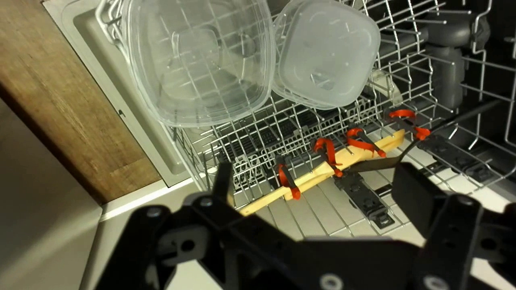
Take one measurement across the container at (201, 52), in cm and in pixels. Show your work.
Actual size ≈ 17.2 cm
Edges: (130, 63), (273, 63)
Apparent size = 273 - 130 = 143 px
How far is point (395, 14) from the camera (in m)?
0.522
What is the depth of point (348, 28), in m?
0.421
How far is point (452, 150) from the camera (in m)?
0.634
